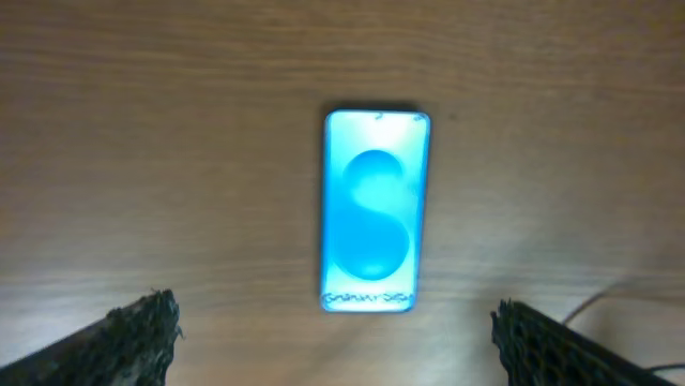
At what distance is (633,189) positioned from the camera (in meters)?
0.281

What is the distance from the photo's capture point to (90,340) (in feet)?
0.218

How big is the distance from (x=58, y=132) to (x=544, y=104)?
13.87 inches

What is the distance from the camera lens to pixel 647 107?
0.875 ft

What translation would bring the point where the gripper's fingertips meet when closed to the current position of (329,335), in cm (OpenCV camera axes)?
(-1.1, 8.4, 19.4)

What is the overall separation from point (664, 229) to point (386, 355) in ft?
0.844

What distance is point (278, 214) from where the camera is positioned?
26.4 cm

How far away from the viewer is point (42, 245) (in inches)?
10.09

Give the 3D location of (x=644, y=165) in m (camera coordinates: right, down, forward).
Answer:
(0.243, -0.023, 0.277)

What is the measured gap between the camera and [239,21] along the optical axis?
0.766ft

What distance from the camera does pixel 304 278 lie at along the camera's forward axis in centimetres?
27.7

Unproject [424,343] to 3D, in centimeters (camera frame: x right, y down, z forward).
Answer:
(7.0, 12.9, 29.8)

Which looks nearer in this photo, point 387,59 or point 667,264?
point 387,59

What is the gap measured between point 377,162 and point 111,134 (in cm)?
18.9

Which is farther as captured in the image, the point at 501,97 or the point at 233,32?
the point at 501,97

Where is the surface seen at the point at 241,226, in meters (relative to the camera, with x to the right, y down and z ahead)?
(-0.077, 0.025, 0.264)

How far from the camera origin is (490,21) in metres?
0.245

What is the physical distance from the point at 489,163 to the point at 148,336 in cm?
25.0

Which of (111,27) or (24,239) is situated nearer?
(111,27)

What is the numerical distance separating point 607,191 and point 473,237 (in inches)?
4.55

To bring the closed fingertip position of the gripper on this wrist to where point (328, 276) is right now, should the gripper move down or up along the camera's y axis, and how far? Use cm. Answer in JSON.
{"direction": "down", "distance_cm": 3.0}

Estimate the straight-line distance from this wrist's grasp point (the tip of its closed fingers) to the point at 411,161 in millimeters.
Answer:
175

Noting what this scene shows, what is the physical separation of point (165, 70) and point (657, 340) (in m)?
0.470

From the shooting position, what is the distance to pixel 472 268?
0.936 feet

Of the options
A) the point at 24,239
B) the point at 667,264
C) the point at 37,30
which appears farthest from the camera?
the point at 667,264

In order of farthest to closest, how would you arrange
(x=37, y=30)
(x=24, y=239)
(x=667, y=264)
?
(x=667, y=264), (x=24, y=239), (x=37, y=30)

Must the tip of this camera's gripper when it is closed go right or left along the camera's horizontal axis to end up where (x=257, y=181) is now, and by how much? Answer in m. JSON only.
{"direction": "left", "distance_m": 0.062}
